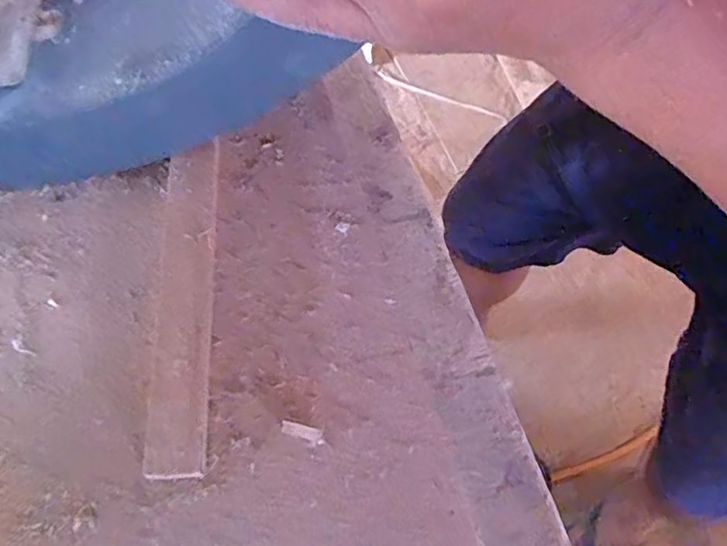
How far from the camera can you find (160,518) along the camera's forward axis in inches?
8.87

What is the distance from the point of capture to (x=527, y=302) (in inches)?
46.84

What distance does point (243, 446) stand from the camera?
0.778 ft

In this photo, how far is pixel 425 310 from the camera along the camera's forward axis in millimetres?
351

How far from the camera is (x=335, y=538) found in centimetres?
22.3

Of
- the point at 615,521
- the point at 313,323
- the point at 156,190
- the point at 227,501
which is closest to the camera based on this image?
the point at 227,501

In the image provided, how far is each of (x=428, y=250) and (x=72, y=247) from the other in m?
0.203

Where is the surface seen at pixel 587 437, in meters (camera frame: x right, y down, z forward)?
(0.429, 0.315, 1.099)

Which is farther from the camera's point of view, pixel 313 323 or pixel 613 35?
pixel 313 323

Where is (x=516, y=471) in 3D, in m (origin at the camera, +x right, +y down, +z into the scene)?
(0.083, 0.107, 0.311)

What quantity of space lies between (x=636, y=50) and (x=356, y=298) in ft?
0.487

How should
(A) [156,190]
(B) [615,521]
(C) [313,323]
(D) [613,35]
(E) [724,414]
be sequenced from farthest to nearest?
1. (B) [615,521]
2. (E) [724,414]
3. (A) [156,190]
4. (C) [313,323]
5. (D) [613,35]

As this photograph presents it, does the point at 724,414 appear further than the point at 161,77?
Yes

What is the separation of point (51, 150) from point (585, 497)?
106.2 centimetres

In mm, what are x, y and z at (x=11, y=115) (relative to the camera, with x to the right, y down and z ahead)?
(-156, -70, 255)

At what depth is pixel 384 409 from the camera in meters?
0.243

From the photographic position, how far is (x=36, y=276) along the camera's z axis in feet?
0.884

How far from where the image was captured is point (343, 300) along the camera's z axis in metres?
0.266

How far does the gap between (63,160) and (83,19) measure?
0.068 meters

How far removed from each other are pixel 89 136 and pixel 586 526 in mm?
1054

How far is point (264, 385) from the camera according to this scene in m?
0.248

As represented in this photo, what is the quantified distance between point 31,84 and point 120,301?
0.106 meters

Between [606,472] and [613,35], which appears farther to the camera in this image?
[606,472]
